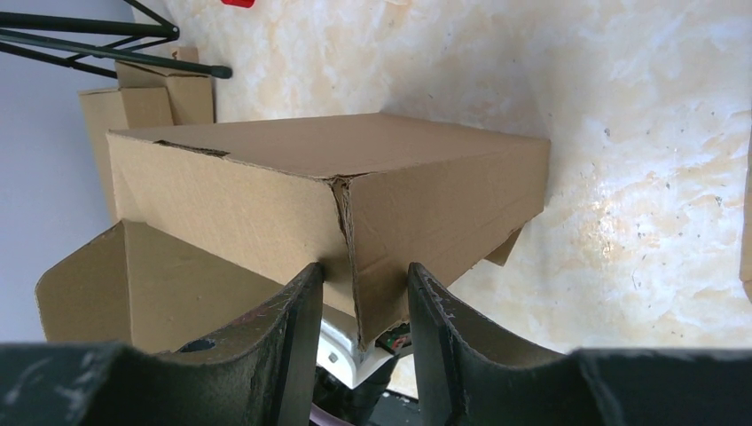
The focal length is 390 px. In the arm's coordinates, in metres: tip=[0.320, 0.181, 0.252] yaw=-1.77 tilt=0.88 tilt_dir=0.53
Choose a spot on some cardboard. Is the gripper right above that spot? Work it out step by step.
Cardboard: at (369, 193)
Where the gripper would land: (366, 268)
Gap right in the picture ≈ 0.011 m
Gap up in the picture ≈ 0.033 m
Picture right, in the arm's axes = (cos(yaw), sin(yaw)) = (cos(-1.77), sin(-1.77)) = (-0.198, -0.980)
Picture up, in the arm's axes = (-sin(yaw), cos(yaw)) = (0.980, -0.198)
Move = gap right × picture right + gap up × picture up = 0.011 × (-0.198, -0.980) + 0.033 × (0.980, -0.198) = (0.030, -0.017) m
Goal = tip + move = (0.320, 0.181) + (0.030, -0.017) = (0.350, 0.164) m
Distance to move = √(0.030² + (-0.017)²) = 0.034 m
Lined up (within 0.02 m)? 0.034 ≥ 0.02, so no
